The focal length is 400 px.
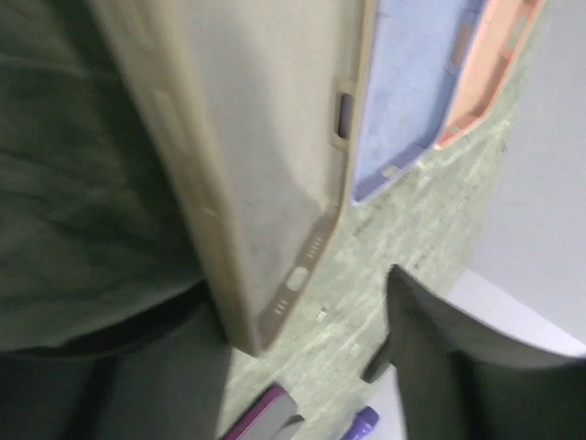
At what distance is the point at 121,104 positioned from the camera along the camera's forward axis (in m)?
0.09

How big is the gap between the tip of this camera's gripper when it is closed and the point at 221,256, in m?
0.05

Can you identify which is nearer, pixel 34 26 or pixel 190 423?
pixel 34 26

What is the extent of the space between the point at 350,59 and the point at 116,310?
101mm

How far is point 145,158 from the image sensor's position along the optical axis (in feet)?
0.32

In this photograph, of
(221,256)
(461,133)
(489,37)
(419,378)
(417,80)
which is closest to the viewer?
(419,378)

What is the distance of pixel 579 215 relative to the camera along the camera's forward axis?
18.55 inches

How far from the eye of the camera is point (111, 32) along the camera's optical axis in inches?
2.76

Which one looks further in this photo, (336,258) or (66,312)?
(336,258)

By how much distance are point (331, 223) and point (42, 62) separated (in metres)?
0.13

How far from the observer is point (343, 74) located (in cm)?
12.2

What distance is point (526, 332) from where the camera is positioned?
910 millimetres

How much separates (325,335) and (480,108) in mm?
198

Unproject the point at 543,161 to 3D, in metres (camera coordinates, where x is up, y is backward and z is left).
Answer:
(0.068, -0.431, -0.290)

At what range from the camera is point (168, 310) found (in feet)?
0.32

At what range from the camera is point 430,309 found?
0.308 ft

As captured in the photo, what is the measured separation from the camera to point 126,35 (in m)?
0.07

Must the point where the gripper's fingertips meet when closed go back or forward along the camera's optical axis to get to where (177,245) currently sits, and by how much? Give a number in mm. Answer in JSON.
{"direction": "back", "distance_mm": 27}

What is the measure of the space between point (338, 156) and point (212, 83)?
0.07 m

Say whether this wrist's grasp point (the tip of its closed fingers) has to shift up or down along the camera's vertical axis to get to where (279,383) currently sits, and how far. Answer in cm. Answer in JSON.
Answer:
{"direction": "down", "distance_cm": 9.8}

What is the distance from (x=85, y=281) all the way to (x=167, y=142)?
0.05m

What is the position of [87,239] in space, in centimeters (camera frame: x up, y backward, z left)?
(-0.5, -9.8, 4.8)

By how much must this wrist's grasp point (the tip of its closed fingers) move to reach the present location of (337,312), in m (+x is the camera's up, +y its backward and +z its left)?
(-0.050, -0.143, -0.026)

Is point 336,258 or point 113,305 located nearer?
point 113,305

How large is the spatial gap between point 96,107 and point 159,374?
5.4 centimetres

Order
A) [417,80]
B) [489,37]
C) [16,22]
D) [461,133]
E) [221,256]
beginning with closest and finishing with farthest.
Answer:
[16,22] → [221,256] → [417,80] → [489,37] → [461,133]

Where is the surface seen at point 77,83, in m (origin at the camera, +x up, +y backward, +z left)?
(0.025, -0.077, 0.040)
